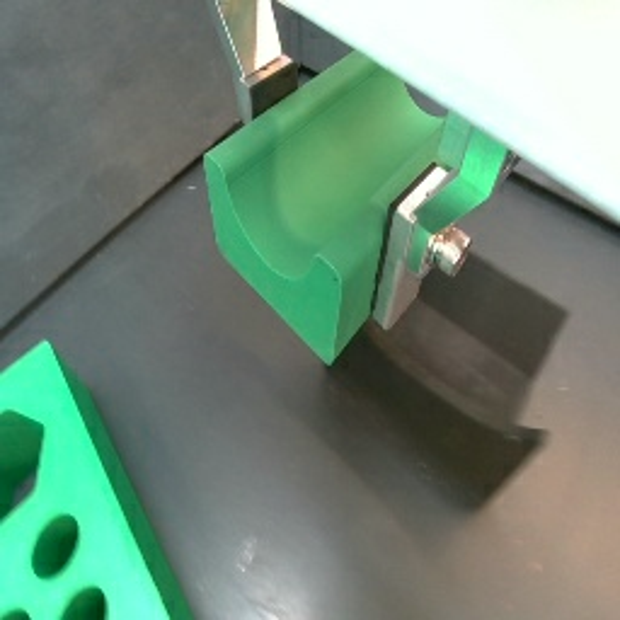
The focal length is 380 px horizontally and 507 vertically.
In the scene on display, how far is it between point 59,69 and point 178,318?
0.616 feet

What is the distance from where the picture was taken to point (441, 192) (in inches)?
4.15

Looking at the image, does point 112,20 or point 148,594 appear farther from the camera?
point 112,20

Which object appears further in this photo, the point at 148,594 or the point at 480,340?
the point at 480,340

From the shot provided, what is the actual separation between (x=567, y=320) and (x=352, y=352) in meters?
0.175

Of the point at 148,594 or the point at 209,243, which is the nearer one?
the point at 148,594

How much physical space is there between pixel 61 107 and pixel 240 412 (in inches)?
9.66

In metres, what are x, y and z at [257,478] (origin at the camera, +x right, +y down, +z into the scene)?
(-0.028, 0.078, 0.239)

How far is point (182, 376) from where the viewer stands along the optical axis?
27.4cm

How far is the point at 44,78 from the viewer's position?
307 millimetres

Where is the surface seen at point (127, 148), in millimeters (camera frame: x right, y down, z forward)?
(-159, -111, 340)

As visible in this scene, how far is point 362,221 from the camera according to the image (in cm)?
11.8

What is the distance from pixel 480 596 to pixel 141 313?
0.272 m

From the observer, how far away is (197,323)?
0.970ft

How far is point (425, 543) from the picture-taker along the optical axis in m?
0.218

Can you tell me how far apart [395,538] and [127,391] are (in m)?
0.196

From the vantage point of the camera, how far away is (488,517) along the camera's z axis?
22.3cm

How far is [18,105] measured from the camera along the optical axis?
297 millimetres

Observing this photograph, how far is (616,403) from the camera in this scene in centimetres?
25.1

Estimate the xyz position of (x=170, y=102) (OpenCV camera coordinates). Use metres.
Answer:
(-0.126, -0.151, 0.361)

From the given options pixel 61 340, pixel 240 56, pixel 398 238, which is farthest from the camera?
pixel 61 340

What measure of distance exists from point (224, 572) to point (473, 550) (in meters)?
0.143

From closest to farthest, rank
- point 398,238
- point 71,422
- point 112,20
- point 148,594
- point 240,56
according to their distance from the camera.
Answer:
point 398,238 → point 240,56 → point 148,594 → point 71,422 → point 112,20
